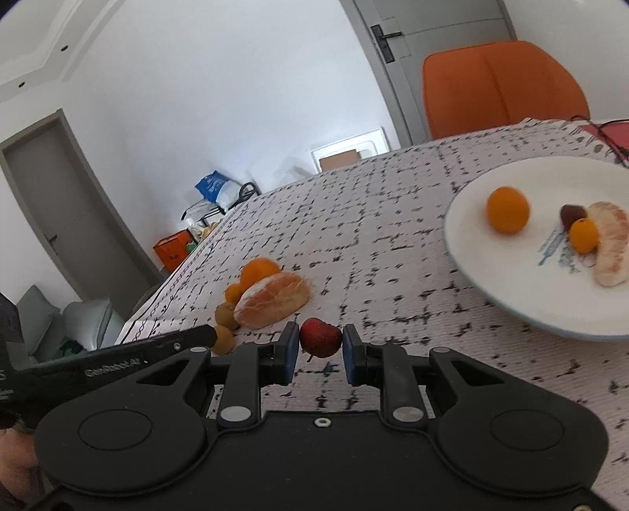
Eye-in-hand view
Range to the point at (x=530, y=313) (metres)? Close to 0.112 m.
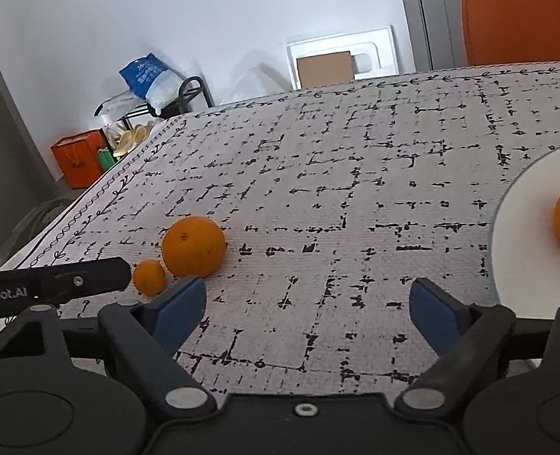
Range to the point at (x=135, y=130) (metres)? Close to 1.993 m.
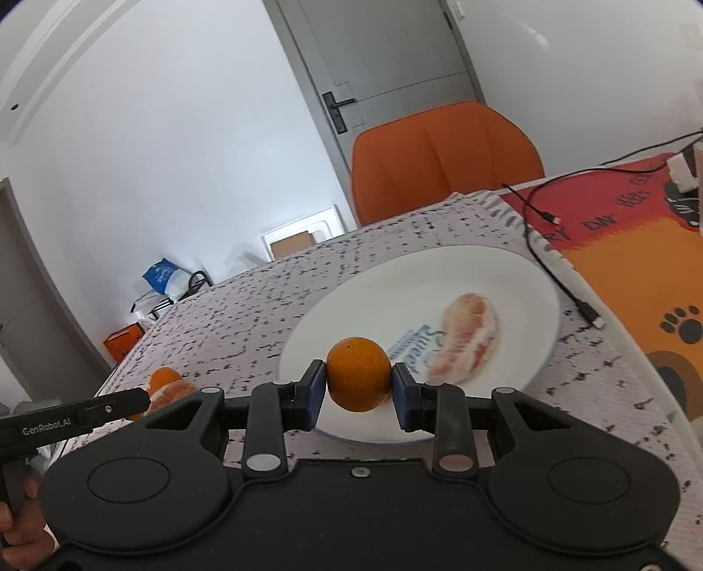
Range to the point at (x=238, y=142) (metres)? Close to 1.566 m.
